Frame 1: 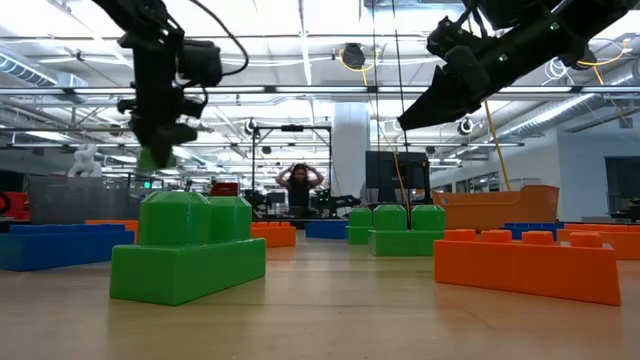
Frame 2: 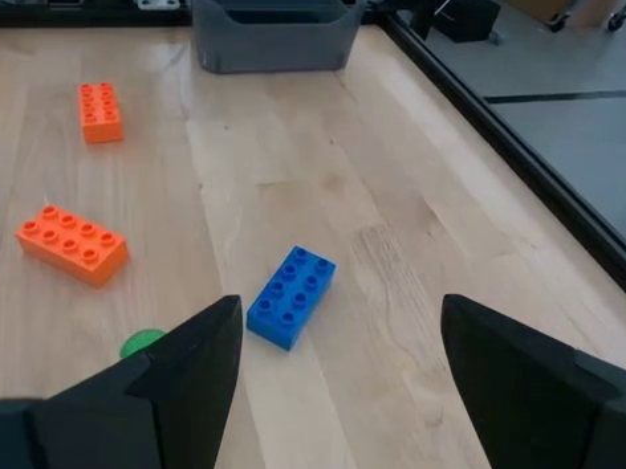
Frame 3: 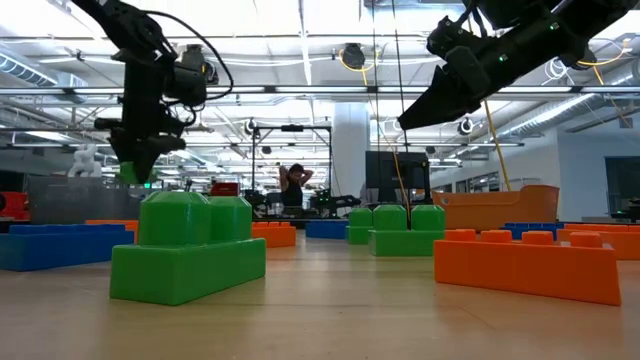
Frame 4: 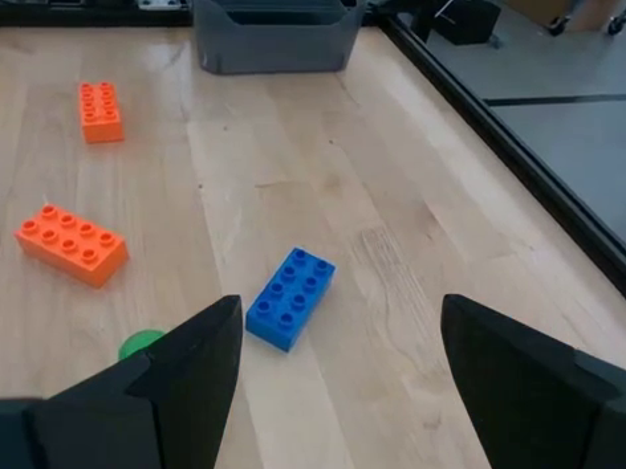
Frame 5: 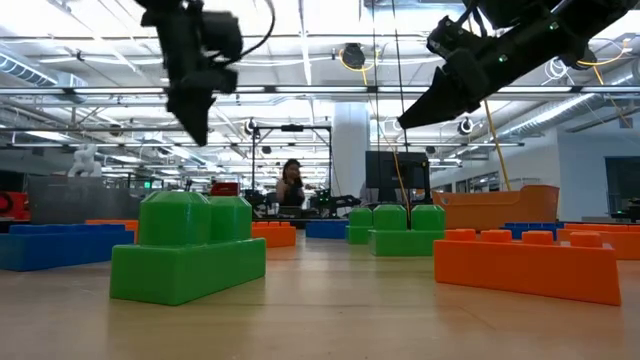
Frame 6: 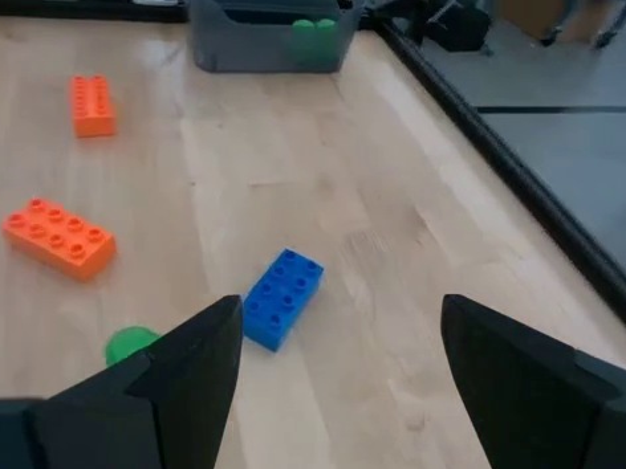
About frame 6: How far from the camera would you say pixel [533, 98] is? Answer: Close to 2390 millimeters.
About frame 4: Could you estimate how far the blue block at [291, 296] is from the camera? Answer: It's 265 millimeters away.
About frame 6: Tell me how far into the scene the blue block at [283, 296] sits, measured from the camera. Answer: About 261 millimeters.
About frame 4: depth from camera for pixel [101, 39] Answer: Approximately 480 millimeters.
